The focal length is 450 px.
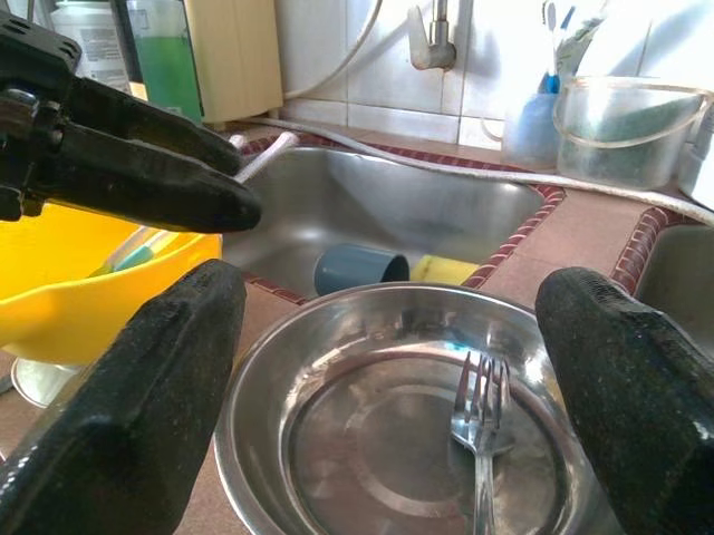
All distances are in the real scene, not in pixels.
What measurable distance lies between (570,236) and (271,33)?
55.2 cm

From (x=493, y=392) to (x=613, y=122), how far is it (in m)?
0.310

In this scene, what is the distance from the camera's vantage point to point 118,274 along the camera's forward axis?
16.1cm

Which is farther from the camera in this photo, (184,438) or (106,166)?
(106,166)

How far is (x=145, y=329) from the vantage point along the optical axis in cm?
6.8

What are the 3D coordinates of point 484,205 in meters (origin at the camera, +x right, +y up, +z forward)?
(0.145, 0.063, 0.507)

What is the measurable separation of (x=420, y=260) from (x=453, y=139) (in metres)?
0.173

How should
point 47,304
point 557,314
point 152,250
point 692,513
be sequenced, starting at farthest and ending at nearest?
point 152,250, point 47,304, point 557,314, point 692,513

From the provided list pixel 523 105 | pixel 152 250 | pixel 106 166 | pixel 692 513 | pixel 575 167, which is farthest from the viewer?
pixel 523 105

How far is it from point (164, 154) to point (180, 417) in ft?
0.308

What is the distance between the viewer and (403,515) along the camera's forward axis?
5.97 inches

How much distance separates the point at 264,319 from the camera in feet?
0.821

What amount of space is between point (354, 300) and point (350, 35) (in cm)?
54.4

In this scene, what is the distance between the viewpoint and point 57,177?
0.381ft

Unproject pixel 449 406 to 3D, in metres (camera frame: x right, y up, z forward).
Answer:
(0.039, -0.062, 0.190)

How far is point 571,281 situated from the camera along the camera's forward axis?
3.48 inches

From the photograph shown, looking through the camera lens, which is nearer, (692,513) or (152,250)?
(692,513)

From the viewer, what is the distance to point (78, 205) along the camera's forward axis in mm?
124

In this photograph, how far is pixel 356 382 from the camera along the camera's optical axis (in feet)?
0.650

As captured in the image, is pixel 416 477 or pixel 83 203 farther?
pixel 416 477

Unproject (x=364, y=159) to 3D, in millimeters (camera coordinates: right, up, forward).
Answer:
(11, 135, 596)

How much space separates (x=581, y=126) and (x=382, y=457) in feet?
1.184

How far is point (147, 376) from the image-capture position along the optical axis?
60mm
